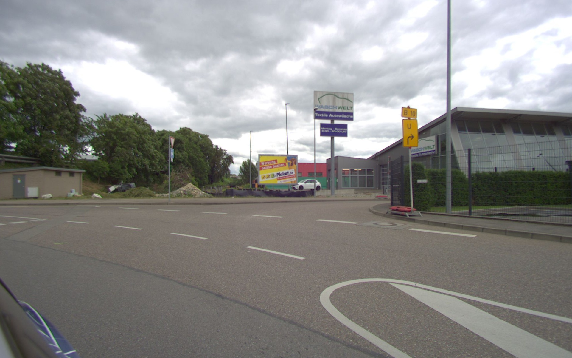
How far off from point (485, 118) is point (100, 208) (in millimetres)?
40249

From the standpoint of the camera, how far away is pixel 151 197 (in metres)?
24.5

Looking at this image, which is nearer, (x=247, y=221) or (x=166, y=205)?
(x=247, y=221)

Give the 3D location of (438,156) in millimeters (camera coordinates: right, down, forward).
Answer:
(18911, -2478, 35687)

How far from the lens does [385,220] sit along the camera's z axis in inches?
372

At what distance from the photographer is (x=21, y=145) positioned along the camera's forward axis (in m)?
37.9

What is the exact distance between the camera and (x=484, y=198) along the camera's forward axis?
51.0ft

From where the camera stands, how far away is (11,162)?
126 feet

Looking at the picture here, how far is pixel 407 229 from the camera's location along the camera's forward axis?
7803 mm

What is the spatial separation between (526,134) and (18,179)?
183 feet

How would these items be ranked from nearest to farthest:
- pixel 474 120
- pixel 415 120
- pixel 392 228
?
pixel 392 228 < pixel 415 120 < pixel 474 120

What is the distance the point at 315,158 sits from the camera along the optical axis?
2638 cm

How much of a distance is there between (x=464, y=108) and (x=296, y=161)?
19835 millimetres

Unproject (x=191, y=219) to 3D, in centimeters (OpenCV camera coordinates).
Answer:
(-335, 152, 1109)

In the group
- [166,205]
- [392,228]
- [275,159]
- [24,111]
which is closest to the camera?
[392,228]

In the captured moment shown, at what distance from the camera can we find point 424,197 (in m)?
11.0

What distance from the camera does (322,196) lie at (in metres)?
28.2

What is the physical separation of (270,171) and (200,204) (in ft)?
33.8

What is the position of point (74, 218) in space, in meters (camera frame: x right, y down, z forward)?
(-8.54, 1.62, 12.24)

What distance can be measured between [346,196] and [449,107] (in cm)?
1800

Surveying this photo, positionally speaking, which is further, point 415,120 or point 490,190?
point 490,190

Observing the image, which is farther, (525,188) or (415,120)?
(525,188)

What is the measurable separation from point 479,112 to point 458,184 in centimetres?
2451
